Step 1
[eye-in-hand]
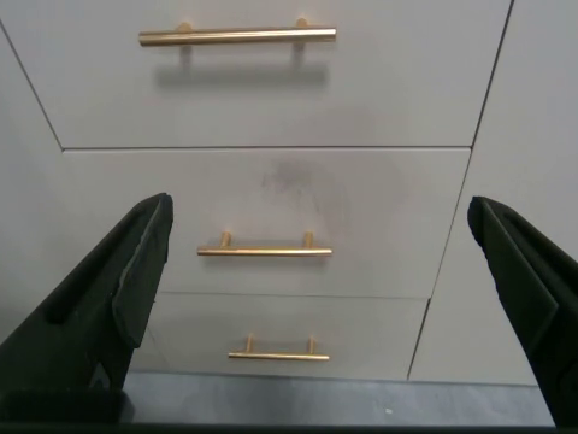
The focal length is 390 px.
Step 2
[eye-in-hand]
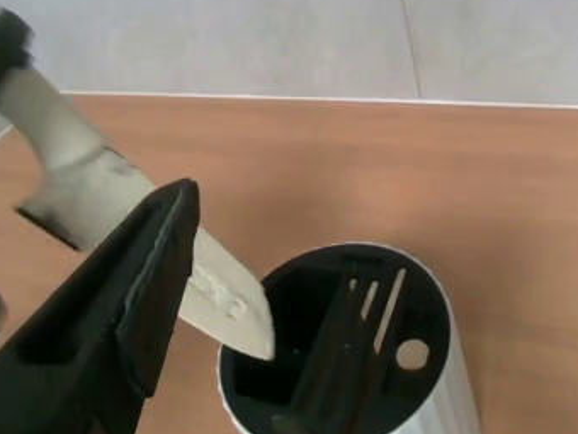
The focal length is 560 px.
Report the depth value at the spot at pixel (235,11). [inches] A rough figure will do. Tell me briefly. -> Approximately 33 inches.
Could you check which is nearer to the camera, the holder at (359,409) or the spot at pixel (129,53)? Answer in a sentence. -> I'd say the holder at (359,409).
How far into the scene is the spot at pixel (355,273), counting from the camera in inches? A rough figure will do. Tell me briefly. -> Roughly 15 inches.
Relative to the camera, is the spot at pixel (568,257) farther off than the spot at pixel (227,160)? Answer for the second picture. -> no
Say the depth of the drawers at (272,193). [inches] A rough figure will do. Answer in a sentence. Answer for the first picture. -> It's about 17 inches away.
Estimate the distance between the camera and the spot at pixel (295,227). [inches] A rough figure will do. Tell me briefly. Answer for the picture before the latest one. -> 18 inches from the camera.
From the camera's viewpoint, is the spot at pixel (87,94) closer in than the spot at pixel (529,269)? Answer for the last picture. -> no
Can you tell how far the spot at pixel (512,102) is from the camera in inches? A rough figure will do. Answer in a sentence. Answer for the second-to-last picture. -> I'd say 14 inches.
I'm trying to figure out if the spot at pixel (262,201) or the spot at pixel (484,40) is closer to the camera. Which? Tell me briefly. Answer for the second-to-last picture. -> The spot at pixel (484,40), it seems.
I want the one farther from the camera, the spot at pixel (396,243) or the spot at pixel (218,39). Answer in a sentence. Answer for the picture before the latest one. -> That would be the spot at pixel (396,243).
